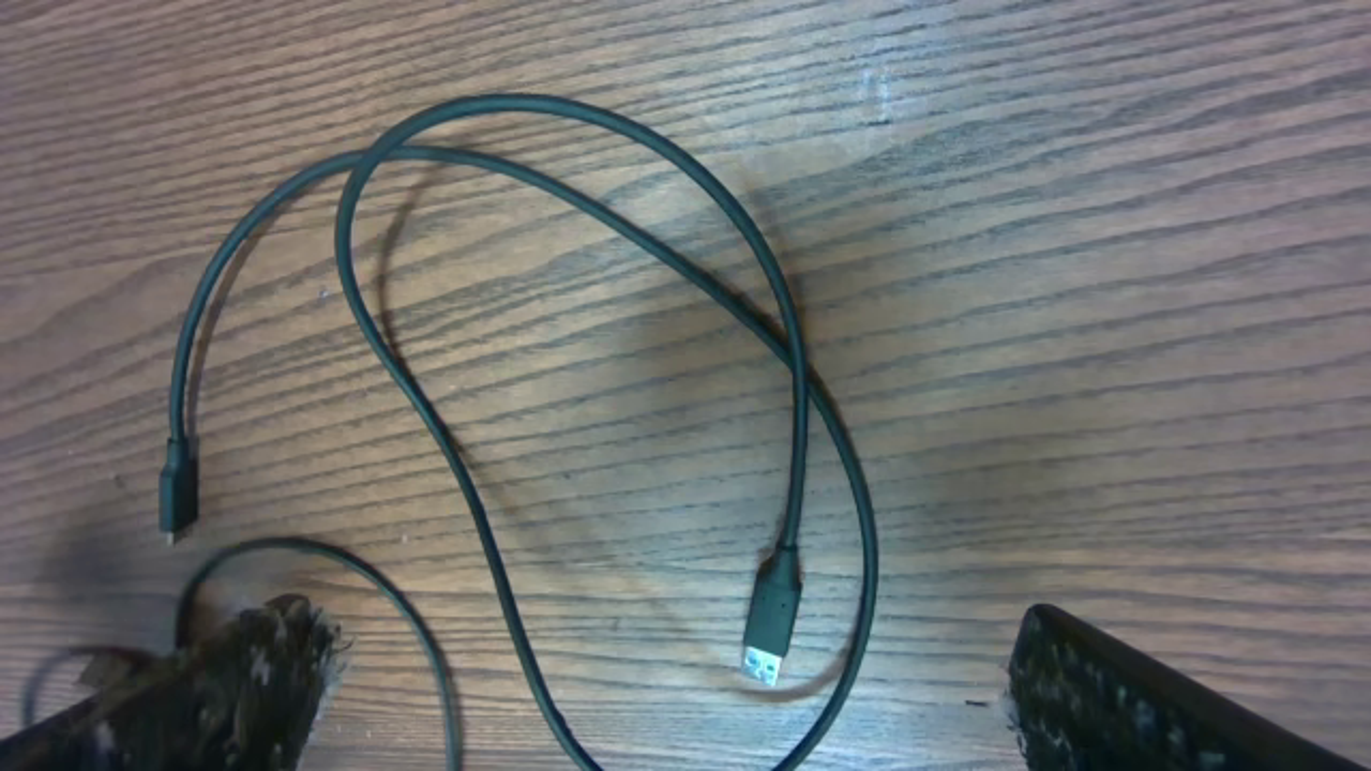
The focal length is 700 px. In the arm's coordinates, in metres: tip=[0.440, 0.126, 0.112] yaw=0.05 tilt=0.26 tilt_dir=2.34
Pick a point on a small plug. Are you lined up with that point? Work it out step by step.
Small plug: pixel (774, 611)
Going straight down, the gripper lands at: (749, 410)
Error right in the picture: about 0.010 m
Error up in the picture: about -0.062 m
Picture right, in the arm's axes = (cos(yaw), sin(yaw)) = (cos(0.05), sin(0.05)) = (0.999, 0.050)
Picture up, in the arm's axes = (-sin(yaw), cos(yaw)) = (-0.050, 0.999)
Move = error right * picture right + error up * picture up = 0.010 * (0.999, 0.050) + (-0.062) * (-0.050, 0.999) = (0.013, -0.061) m
Goal = tip + move = (0.440, 0.126) + (0.013, -0.061) = (0.453, 0.065) m
Length of the move = sqrt(0.013^2 + (-0.061)^2) = 0.062 m
Lined up (within 0.02 m)? 0.062 >= 0.02, so no
